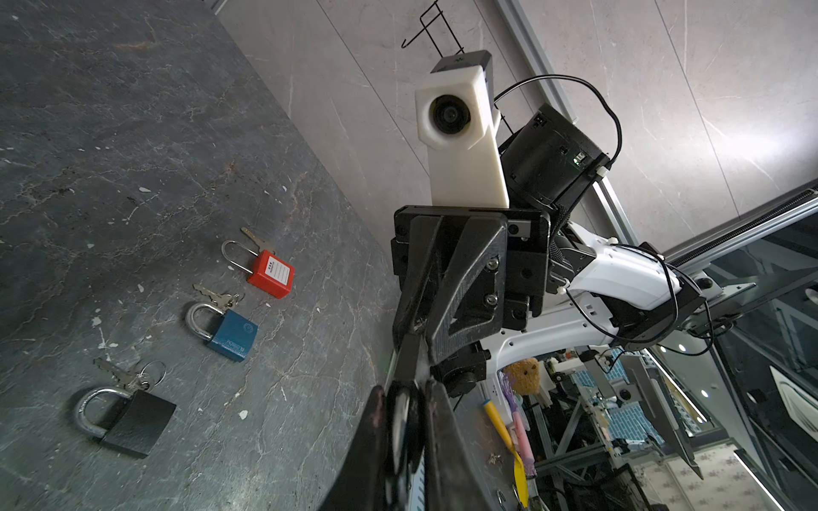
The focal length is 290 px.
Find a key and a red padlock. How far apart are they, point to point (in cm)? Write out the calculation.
Key: at (260, 242), depth ~ 37.7 cm
Red padlock: at (271, 274), depth ~ 33.9 cm
Gap across the image ~ 4.8 cm
Depth gap = 37.7 - 33.9 = 3.8 cm
Distance = sqrt(gap across the image**2 + depth gap**2) = sqrt(4.8**2 + 3.8**2) = 6.1 cm
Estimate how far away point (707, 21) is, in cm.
51.8
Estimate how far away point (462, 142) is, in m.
0.15
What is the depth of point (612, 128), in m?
0.59
